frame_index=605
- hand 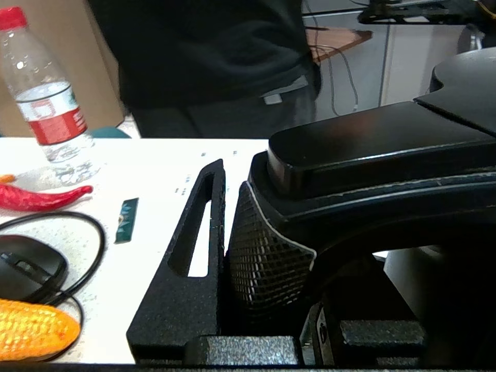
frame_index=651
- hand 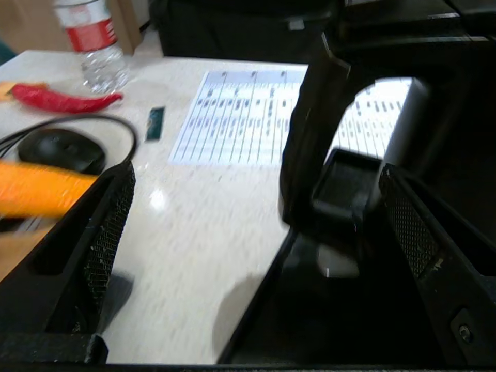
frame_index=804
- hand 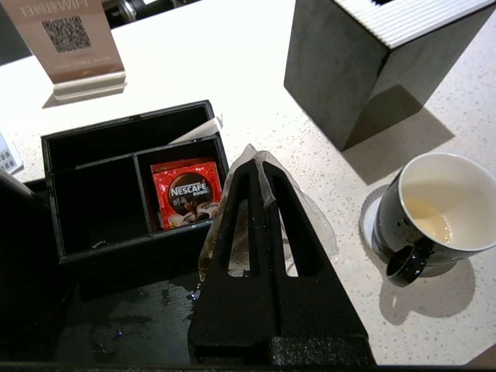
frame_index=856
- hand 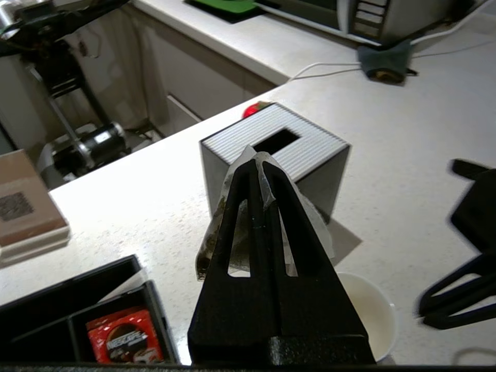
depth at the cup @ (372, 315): 346 millimetres
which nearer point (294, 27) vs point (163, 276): Point (163, 276)
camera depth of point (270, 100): 739 millimetres
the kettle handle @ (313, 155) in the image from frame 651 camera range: 158 millimetres
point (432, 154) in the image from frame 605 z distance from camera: 65 millimetres
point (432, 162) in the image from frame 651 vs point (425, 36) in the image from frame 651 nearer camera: Point (425, 36) in the image from frame 651
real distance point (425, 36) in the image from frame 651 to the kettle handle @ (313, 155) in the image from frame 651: 62 millimetres
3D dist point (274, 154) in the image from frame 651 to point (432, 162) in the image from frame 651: 221 millimetres
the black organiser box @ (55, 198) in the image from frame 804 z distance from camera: 293 millimetres
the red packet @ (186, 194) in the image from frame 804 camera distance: 334 millimetres
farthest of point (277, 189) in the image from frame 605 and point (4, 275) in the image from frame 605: Point (4, 275) in the image from frame 605
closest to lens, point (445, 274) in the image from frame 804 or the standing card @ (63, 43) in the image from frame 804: Point (445, 274) in the image from frame 804
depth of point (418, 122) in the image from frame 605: 75 millimetres
